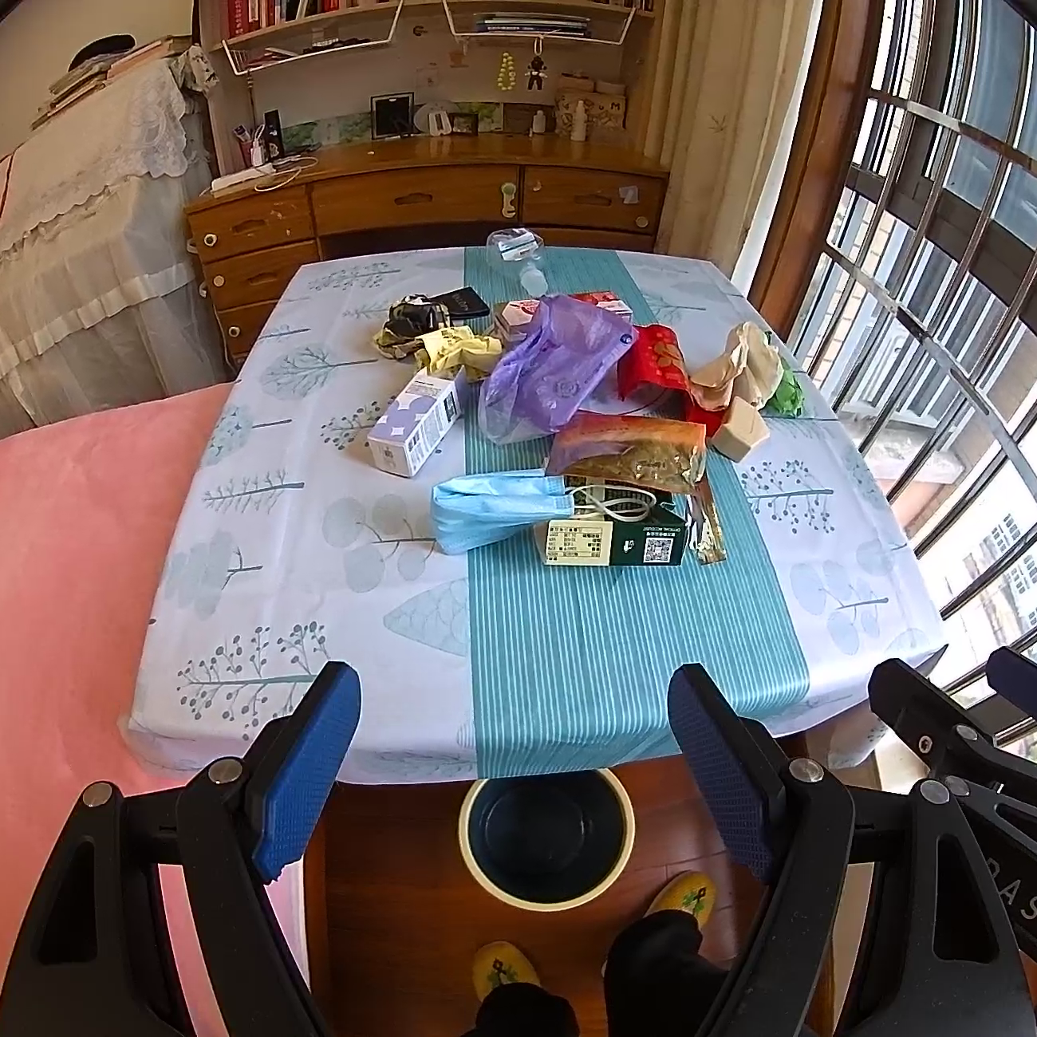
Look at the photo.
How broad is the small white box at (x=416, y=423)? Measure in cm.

5.0cm

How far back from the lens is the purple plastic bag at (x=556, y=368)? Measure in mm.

366mm

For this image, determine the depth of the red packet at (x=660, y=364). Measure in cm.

38.5cm

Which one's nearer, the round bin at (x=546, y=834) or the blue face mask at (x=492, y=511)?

The blue face mask

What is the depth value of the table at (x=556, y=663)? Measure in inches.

11.2in

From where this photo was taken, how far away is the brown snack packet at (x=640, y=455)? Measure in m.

0.301m

